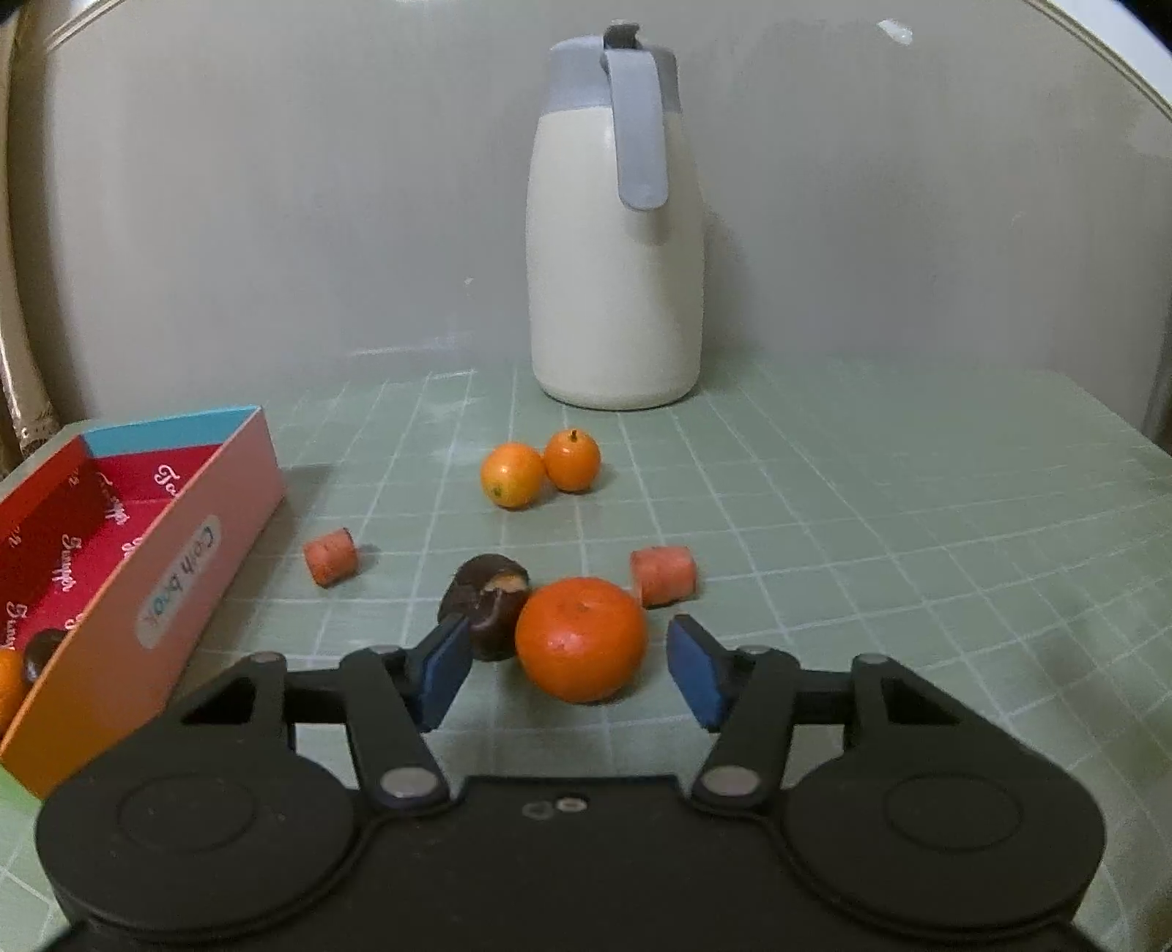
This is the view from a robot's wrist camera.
If this photo were rotated a quarter turn anticlockwise, which part would the colourful cardboard box at 128,533 end up in, bottom or top? bottom
With the camera held level facing south, which way from centre lies the colourful cardboard box at 128,533, west or east? east
